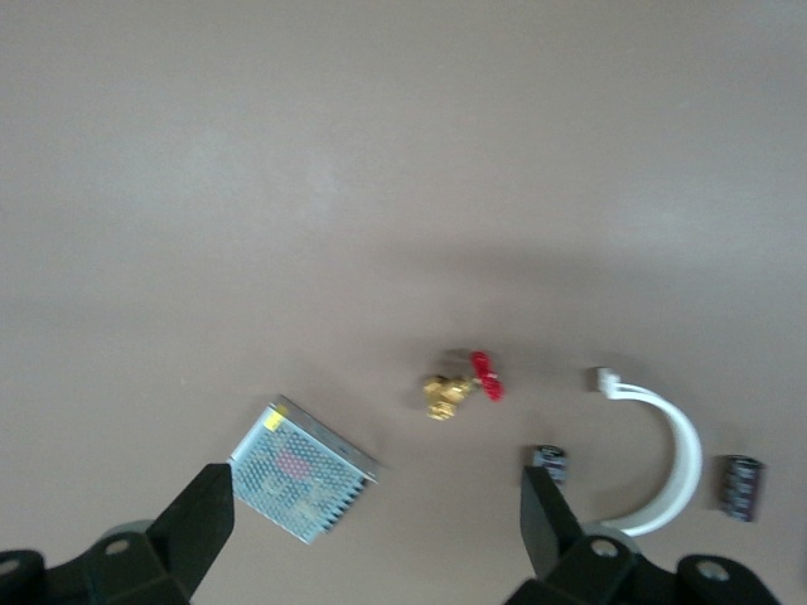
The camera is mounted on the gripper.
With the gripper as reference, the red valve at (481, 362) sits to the right.
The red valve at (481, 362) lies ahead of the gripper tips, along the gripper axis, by 30.6 cm.
